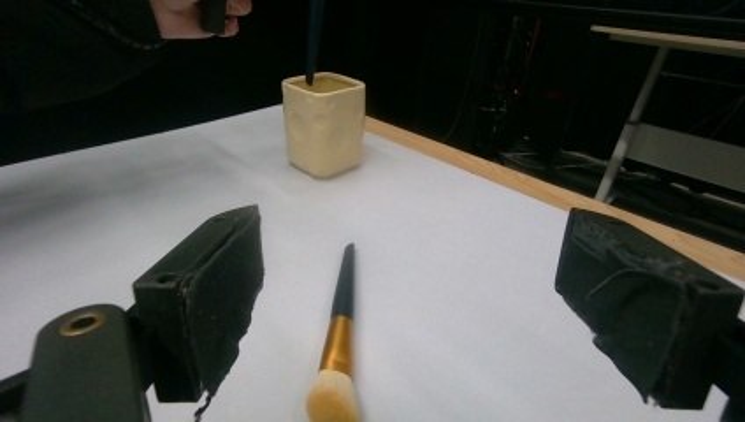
what's the real distance the cup located at (324, 106) to the makeup brush located at (332, 398)
Measure in cm.
Answer: 30.5
Can you tell whether the cup is broader than 5 cm?
Answer: Yes.
Work out how far the cup is from the camera's viewpoint. Measure in cm.
Answer: 42.5
